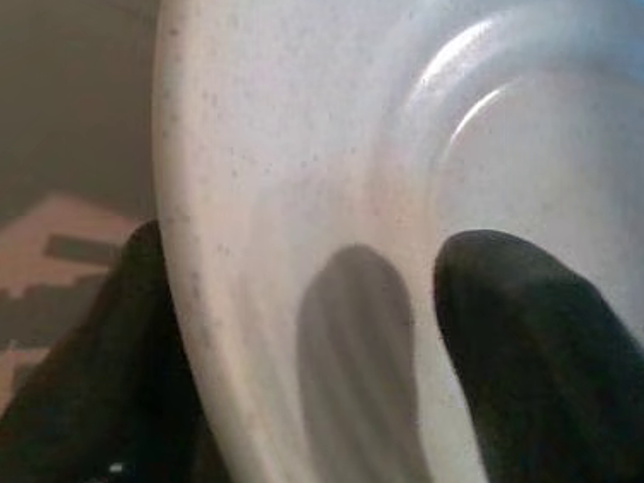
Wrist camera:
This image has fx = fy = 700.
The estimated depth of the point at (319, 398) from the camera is 9 centimetres.
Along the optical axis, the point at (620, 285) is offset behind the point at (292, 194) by 4 centimetres.
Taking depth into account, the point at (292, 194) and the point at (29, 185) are 6 centimetres apart.
